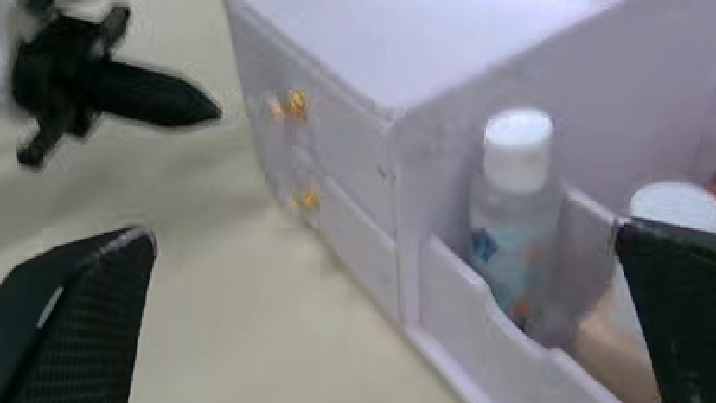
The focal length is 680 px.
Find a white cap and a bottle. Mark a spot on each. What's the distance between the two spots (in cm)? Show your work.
White cap: pixel (521, 132), depth ≈ 22.4 cm
Bottle: pixel (517, 191), depth ≈ 22.9 cm
Gap across the image ≈ 1.9 cm
Depth gap = 22.9 - 22.4 = 0.5 cm
Straight-line distance = sqrt(gap across the image^2 + depth gap^2) = sqrt(1.9^2 + 0.5^2) = 2.0 cm
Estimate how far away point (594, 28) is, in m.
0.259
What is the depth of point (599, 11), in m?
0.257
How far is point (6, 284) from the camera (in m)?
0.075
